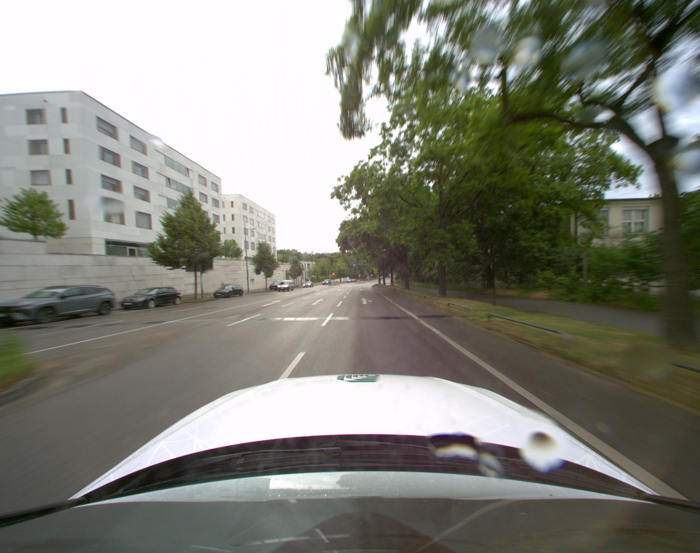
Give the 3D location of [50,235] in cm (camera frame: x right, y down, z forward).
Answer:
(-2586, -331, 2226)

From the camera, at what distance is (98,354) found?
5753 mm

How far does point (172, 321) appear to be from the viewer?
11.3 metres

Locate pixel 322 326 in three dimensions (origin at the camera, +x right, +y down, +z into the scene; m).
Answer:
(-1.06, 1.69, 8.63)

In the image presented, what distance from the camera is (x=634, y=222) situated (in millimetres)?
22553

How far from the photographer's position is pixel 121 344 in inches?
267

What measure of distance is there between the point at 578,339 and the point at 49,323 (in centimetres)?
1935

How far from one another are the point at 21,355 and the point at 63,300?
39.4 feet

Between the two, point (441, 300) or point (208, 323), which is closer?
point (208, 323)

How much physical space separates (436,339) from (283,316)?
7307 millimetres

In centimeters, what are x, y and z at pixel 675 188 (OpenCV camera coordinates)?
(497, -133, 406)

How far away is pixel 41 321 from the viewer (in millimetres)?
11687

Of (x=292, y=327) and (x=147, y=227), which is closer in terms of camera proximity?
(x=292, y=327)

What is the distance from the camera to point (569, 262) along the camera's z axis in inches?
533

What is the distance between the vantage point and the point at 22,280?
16.7 meters

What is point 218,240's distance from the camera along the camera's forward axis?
82.5 ft

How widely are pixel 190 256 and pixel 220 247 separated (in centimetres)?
346

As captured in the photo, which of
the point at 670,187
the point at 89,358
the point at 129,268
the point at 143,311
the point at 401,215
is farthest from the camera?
the point at 129,268

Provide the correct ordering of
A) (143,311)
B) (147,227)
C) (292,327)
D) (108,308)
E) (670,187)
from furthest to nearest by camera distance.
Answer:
(147,227) > (143,311) > (108,308) > (292,327) > (670,187)

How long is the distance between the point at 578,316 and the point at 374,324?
6681 mm

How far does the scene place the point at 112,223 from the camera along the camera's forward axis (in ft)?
93.4

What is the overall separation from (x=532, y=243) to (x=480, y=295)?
539 cm

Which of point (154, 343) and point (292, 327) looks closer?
point (154, 343)
